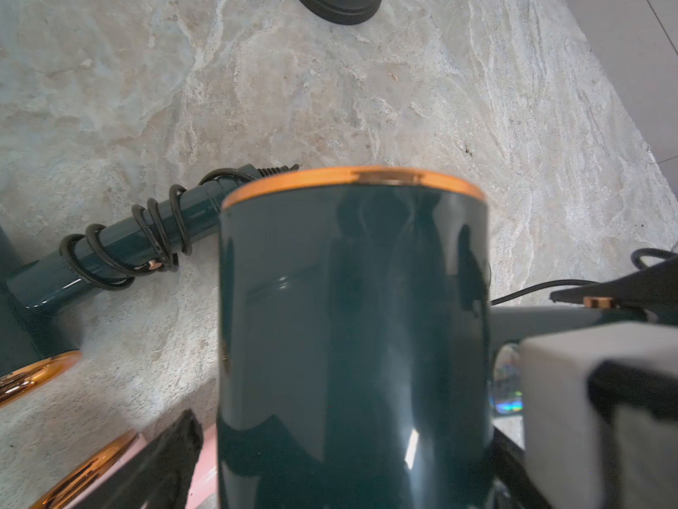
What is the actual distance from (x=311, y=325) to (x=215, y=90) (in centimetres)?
26.8

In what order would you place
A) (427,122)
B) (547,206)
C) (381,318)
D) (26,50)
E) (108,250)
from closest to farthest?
(381,318) < (108,250) < (26,50) < (427,122) < (547,206)

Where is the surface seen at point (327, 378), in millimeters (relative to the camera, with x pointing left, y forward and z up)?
(3, 61, -25)

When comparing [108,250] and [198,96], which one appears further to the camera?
[198,96]

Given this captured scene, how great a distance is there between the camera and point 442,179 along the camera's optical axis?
2.56 inches

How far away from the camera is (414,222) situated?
62 millimetres

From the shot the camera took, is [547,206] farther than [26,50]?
Yes

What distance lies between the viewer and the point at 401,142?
1.022 ft

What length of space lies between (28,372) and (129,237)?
0.09 metres

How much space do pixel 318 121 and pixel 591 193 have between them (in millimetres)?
387

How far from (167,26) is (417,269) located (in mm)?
315

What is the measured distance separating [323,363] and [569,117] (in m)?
0.51

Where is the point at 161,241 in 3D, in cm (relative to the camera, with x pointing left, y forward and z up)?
(11.8, 18.8, 0.8)

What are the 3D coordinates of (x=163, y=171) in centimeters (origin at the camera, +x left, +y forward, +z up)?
(14.4, 23.4, 6.3)

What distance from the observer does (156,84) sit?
24.2 cm

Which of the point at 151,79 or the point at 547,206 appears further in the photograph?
the point at 547,206

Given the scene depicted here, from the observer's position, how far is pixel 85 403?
195 mm

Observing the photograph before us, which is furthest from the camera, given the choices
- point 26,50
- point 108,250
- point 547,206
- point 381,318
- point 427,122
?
point 547,206

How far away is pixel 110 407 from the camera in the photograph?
0.652 ft

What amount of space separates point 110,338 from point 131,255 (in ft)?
0.23

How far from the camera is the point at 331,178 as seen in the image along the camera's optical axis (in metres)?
0.06

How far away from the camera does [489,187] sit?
0.34 meters

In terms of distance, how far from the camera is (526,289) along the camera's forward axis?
0.34 m
